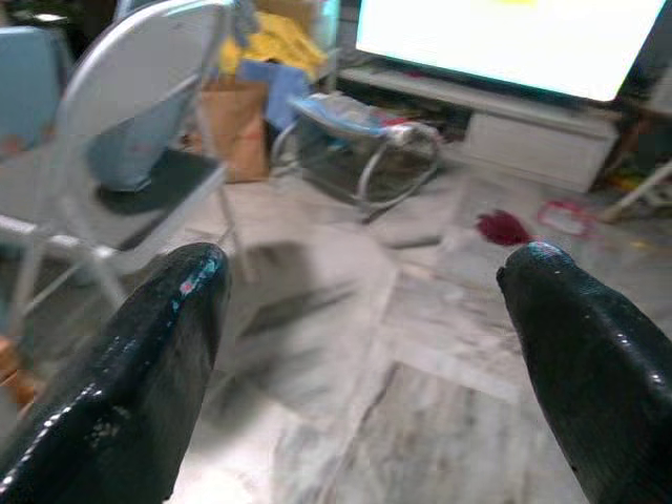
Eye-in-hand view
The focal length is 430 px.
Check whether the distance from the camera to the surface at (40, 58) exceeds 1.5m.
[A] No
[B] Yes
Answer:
A
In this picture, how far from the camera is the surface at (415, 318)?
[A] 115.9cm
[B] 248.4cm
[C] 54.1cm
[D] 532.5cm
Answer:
A
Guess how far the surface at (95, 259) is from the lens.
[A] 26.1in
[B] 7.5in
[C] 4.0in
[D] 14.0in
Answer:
A
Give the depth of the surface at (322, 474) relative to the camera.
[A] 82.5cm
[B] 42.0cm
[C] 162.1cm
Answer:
A
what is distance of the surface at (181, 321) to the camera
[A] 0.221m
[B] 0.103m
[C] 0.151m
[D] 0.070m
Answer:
D
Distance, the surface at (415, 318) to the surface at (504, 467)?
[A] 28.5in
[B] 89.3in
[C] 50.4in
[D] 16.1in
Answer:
D
